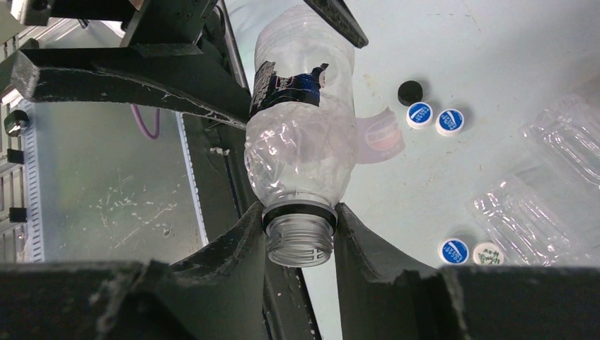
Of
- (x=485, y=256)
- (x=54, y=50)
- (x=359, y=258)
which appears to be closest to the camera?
(x=359, y=258)

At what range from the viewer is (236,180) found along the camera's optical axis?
441 mm

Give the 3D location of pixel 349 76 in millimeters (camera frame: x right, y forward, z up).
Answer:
(24, 156, 48)

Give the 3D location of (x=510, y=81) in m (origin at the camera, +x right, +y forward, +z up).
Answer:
(0.240, 0.348, 0.103)

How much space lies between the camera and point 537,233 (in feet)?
1.037

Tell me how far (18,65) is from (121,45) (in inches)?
1.84

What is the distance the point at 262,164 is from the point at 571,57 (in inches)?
15.46

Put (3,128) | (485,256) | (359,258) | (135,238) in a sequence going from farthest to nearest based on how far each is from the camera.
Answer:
(3,128) > (135,238) > (485,256) > (359,258)

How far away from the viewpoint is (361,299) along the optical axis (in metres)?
0.073

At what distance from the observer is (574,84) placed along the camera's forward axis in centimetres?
32.7

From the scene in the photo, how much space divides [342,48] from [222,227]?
33.9cm

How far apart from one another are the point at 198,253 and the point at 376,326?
0.051 metres

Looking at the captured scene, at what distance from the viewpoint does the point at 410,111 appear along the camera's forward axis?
1.199 feet

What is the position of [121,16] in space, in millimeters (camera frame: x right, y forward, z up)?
(-92, 152, 78)

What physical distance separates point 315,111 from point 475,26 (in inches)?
13.92

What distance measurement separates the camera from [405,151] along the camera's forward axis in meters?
0.374

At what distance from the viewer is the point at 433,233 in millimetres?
349

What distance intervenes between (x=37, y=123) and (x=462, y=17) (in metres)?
0.792

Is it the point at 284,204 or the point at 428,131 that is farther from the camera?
the point at 428,131

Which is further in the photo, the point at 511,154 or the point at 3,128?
the point at 3,128

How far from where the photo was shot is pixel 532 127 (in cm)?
33.1

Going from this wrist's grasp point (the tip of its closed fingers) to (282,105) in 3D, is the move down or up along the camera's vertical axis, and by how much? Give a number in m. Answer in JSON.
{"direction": "up", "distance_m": 0.045}

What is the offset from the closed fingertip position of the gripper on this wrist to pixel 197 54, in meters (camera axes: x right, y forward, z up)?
(-0.064, 0.037, 0.089)

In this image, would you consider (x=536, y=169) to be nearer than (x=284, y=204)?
No

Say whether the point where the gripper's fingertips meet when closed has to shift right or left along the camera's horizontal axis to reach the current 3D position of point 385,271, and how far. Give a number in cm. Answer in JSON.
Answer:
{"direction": "right", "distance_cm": 1.9}

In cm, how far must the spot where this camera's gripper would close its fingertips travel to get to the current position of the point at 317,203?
3.1

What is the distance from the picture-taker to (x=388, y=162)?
0.379 meters
